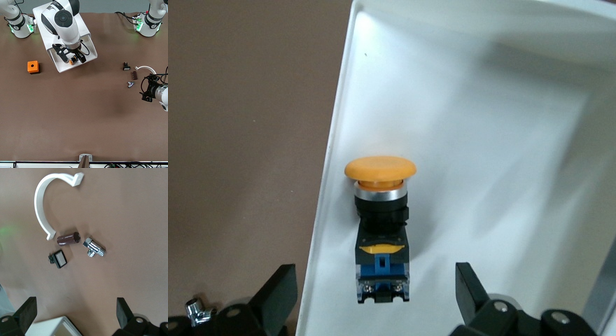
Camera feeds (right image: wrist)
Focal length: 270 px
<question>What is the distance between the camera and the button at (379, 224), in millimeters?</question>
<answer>Looks like 160 mm.</answer>
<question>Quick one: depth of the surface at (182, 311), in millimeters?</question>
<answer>Roughly 426 mm.</answer>
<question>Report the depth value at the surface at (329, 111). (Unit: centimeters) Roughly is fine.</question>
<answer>36 cm or so.</answer>
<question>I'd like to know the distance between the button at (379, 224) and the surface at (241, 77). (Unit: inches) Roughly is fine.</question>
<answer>roughly 12 in</answer>
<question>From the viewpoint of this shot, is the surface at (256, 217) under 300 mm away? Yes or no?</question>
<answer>No</answer>
